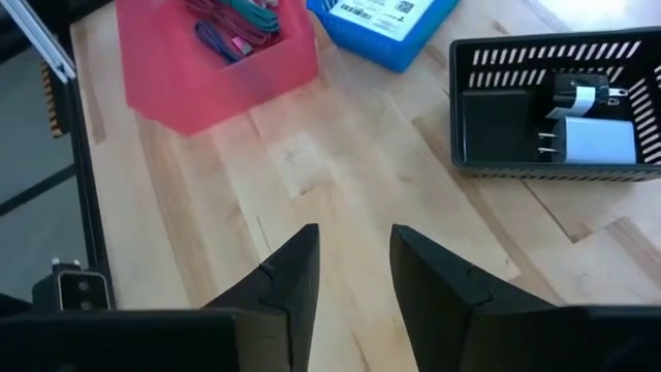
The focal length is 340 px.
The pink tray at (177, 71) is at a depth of 40.4 cm.
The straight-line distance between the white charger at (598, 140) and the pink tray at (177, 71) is 42.4 cm.
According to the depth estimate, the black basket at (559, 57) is 26.2 cm from the camera.
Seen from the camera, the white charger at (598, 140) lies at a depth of 24.0 cm.
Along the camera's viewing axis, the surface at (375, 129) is 31.6 cm out.
